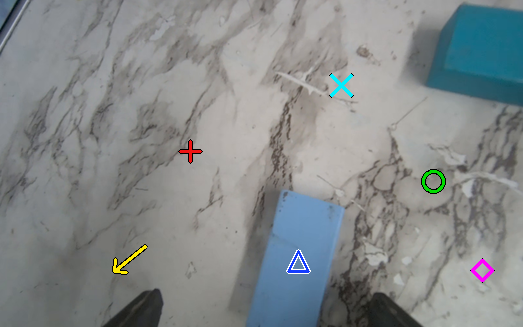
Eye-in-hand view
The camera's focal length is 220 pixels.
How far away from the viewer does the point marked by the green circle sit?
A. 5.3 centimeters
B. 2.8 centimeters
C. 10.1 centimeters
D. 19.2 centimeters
C. 10.1 centimeters

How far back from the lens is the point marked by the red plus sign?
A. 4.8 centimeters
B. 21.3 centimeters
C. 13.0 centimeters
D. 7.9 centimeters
C. 13.0 centimeters

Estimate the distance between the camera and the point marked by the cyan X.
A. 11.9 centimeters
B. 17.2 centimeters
A. 11.9 centimeters

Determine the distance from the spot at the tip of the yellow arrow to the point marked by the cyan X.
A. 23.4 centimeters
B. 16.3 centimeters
B. 16.3 centimeters

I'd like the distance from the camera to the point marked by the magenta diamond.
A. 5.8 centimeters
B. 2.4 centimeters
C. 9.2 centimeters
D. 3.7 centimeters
C. 9.2 centimeters

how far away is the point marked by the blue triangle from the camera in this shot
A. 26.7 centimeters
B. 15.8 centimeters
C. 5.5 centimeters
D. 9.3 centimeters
D. 9.3 centimeters

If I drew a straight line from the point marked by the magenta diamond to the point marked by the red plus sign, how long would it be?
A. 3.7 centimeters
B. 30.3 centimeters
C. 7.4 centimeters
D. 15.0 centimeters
D. 15.0 centimeters

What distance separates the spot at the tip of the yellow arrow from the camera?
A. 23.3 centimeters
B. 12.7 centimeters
B. 12.7 centimeters

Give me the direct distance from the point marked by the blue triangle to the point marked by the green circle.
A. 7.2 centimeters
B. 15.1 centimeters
A. 7.2 centimeters

